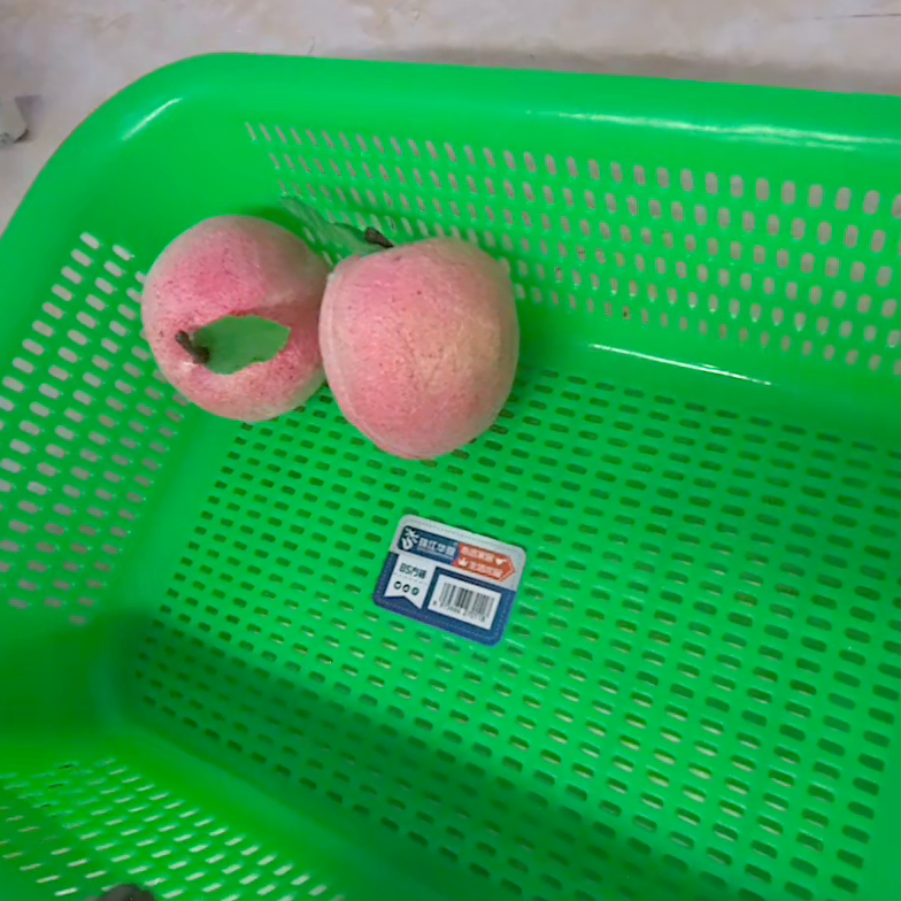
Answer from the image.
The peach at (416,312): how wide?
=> about 0.068 m
